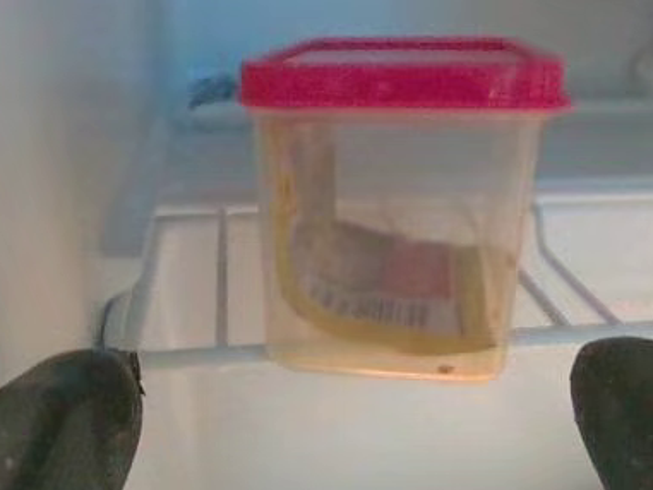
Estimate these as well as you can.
Q1. How far from the camera would you say the surface at (232,249) is?
(A) 12.1 centimeters
(B) 22.8 centimeters
A1. (B)

Q2. How much farther away does the surface at (636,4) sit than the surface at (93,405)?
(A) 29.3 centimeters
(B) 47.6 centimeters
A2. (A)

Q3. Taking the surface at (590,204) as the closer one, how much farther is the surface at (617,84)?
(A) 3.1 centimeters
(B) 4.8 centimeters
(C) 7.4 centimeters
(D) 11.4 centimeters
A3. (D)

